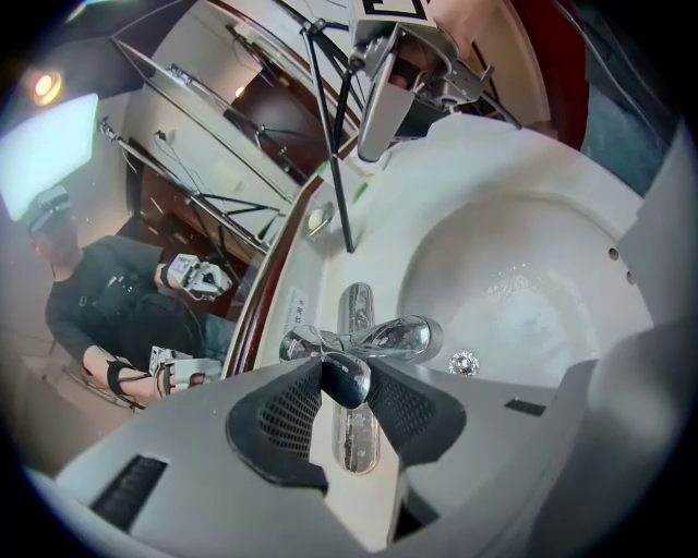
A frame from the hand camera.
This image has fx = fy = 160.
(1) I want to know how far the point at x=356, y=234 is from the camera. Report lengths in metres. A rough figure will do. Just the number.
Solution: 0.38
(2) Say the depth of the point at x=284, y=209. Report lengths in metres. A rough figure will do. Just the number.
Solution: 0.77
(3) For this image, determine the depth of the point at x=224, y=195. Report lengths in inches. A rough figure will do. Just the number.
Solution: 27
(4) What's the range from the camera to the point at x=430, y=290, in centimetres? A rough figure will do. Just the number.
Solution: 23
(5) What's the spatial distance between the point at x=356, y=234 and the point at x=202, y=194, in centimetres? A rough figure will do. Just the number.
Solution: 59
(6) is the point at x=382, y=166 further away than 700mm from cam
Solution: No
